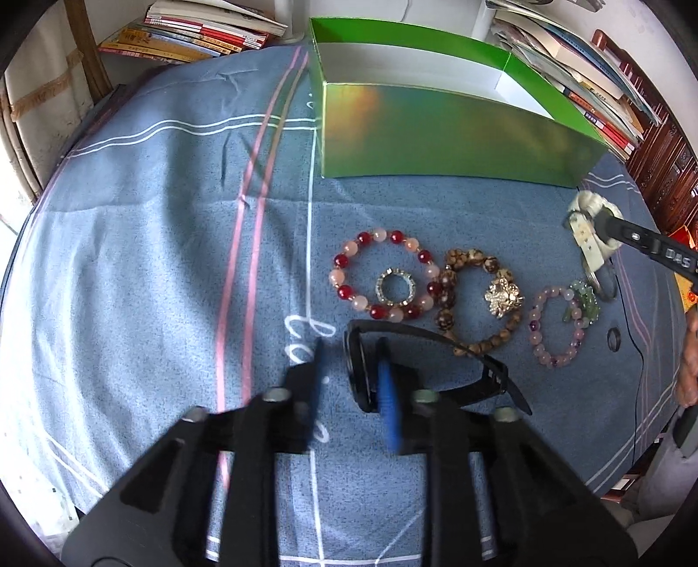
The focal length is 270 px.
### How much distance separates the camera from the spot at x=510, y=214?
Looks like 17.7 centimeters.

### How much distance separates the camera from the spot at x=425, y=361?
Looks like 13.0 centimeters.

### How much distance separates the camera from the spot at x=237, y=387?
Looks like 11.6 centimeters.

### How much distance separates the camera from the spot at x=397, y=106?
Looks like 12.3 centimeters.

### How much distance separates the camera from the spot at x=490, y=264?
Looks like 14.8 centimeters.

